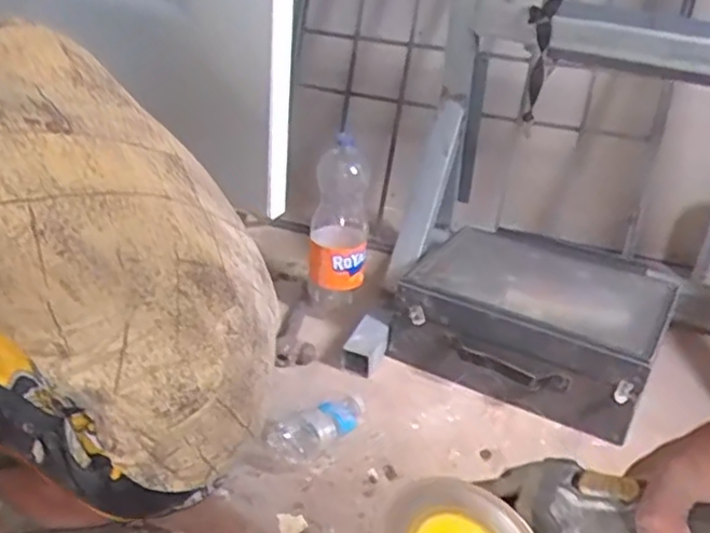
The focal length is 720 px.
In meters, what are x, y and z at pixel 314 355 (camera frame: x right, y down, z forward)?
(-0.069, 0.152, 1.219)

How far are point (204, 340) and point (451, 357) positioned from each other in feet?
1.887

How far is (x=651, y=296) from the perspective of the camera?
1.262 meters

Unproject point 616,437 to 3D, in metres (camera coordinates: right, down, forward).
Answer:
(0.395, 0.258, 1.081)

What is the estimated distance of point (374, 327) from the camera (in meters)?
1.232

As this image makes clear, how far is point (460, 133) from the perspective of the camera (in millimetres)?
1408

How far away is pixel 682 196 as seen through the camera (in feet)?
5.105

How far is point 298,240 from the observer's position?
177.2 cm

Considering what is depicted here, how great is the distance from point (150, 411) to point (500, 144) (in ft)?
3.485

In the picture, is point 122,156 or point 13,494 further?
point 13,494

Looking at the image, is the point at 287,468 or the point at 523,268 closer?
the point at 287,468

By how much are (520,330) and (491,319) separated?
0.049m

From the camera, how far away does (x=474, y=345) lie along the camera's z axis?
1141mm

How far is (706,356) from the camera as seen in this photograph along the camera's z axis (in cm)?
137.4

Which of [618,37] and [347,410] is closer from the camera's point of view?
[347,410]

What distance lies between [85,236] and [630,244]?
3.860 ft

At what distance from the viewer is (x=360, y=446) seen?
1051 mm

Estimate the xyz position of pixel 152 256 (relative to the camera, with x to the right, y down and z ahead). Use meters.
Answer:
(-0.184, -0.009, 0.651)

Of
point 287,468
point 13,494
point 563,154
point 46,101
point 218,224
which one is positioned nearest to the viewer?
point 46,101

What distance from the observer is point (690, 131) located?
147.5cm

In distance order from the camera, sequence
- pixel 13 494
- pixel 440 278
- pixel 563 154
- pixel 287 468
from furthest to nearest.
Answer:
pixel 563 154 → pixel 440 278 → pixel 287 468 → pixel 13 494

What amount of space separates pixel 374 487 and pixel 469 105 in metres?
0.785
